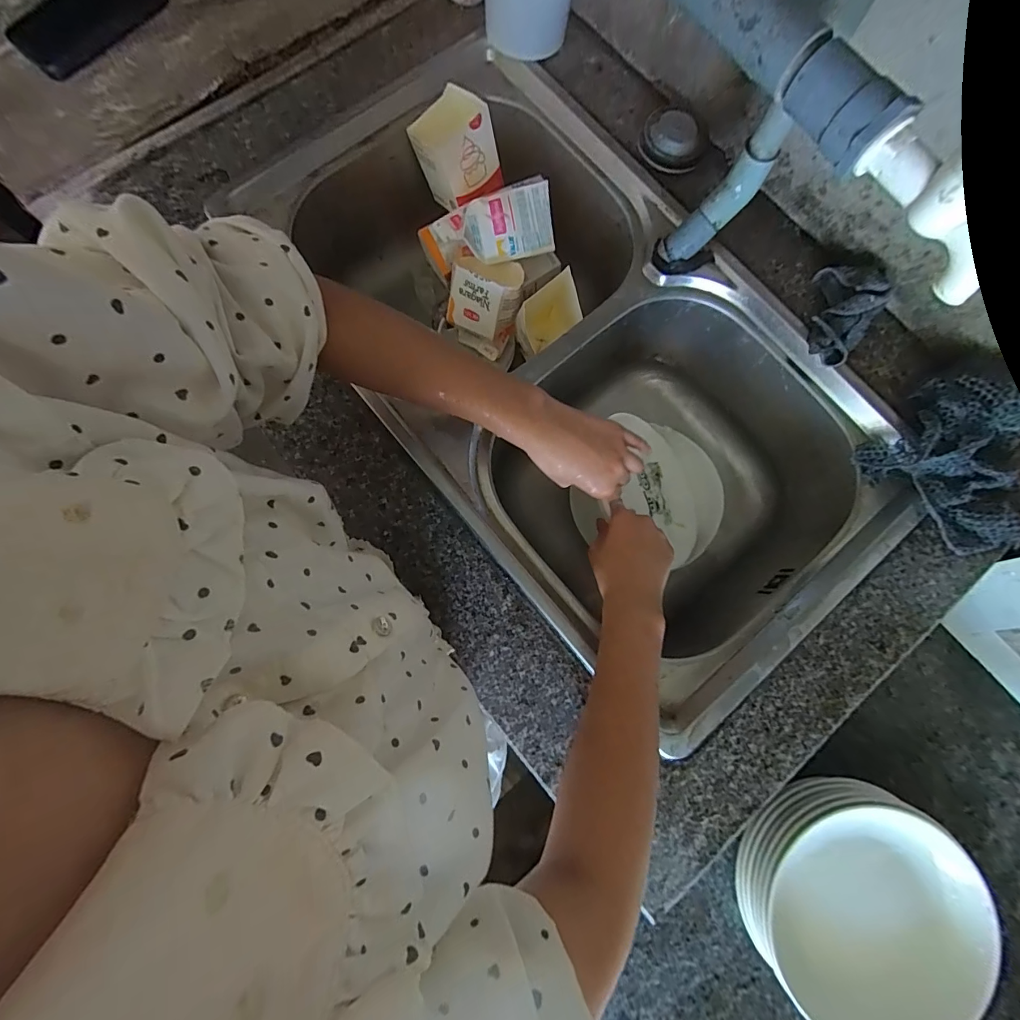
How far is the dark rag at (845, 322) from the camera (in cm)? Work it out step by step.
Endpoints: (837, 265), (837, 366)
Physical span ≈ 10.6 cm
Span in pixels = 366 − 265 = 101 px
Focal length ≈ 430 px
Depth = focal length × physical span ÷ span in pixels = 430 × 10.6 ÷ 101 = 45.1 cm
